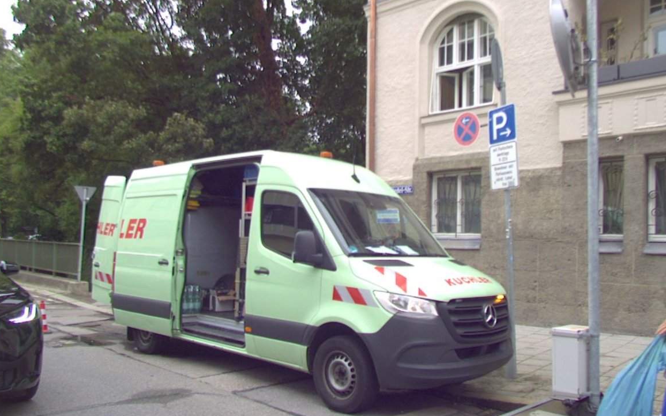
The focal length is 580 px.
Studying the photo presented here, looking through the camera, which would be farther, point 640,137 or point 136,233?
point 640,137

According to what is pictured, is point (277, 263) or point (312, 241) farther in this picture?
point (277, 263)

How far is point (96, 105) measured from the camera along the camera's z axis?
20177 millimetres

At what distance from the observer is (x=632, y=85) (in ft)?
30.6

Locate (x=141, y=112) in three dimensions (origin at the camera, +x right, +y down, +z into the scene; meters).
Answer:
(-6.55, -3.15, 19.61)

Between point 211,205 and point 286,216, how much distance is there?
223 cm

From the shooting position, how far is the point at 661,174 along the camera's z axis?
896 cm

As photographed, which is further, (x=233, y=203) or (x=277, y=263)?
(x=233, y=203)

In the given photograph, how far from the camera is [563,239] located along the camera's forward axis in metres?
9.73

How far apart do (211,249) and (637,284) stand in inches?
254

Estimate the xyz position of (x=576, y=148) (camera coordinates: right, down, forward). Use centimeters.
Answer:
(401, -94, 966)

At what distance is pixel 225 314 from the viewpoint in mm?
7432

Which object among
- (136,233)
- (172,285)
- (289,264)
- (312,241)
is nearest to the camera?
(312,241)

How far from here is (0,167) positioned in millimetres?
28702

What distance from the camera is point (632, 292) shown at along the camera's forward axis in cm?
897

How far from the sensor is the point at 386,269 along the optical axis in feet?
16.8

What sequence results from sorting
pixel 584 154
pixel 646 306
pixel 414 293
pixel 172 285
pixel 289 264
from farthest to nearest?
1. pixel 584 154
2. pixel 646 306
3. pixel 172 285
4. pixel 289 264
5. pixel 414 293

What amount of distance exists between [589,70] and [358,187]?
2.23 metres

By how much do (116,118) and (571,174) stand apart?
50.6ft

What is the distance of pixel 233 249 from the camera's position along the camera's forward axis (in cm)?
804

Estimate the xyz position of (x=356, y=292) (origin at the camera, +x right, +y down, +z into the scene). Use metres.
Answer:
(0.20, 0.74, 5.12)

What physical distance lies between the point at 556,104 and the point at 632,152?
1525 millimetres

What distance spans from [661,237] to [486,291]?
17.2 feet
